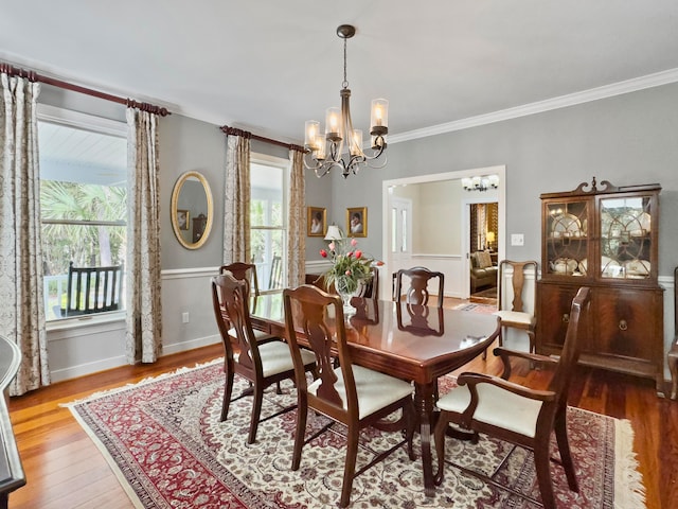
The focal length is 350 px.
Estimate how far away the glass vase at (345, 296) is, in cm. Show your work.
Opposite edges: (350, 278), (346, 317)
Actual span ~ 27.5 cm
Span in the image = sqrt((350 - 346)**2 + (317 - 278)**2) = 39 px
Distance = focal length * actual span / span in the image = 350 * 27.5 / 39 = 246.8 cm
